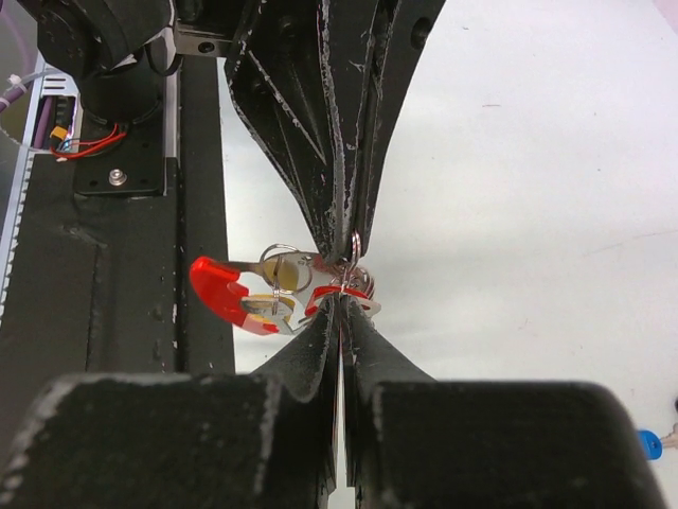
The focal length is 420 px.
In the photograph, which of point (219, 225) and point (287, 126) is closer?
point (287, 126)

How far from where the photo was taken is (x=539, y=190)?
0.444 m

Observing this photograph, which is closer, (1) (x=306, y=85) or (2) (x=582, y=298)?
(1) (x=306, y=85)

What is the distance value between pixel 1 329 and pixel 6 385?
4.1cm

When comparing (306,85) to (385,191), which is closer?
(306,85)

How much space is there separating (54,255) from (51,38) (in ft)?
0.511

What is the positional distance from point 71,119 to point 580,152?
539 mm

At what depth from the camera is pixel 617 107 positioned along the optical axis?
530mm

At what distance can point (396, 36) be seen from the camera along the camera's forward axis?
0.125 metres

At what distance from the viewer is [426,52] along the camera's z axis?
51.2 cm

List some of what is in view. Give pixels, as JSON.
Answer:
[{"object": "keyring", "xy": [225, 295]}]

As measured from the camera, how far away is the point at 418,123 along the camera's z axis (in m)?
0.455

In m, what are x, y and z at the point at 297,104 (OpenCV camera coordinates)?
(-0.016, -0.053, 0.144)

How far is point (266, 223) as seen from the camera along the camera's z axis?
1.210ft

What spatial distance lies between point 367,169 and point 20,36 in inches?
18.81

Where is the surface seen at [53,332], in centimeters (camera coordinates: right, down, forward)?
(-21.0, 5.4, 29.7)

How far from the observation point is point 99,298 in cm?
31.3

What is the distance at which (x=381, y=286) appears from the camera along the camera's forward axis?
36.2 cm
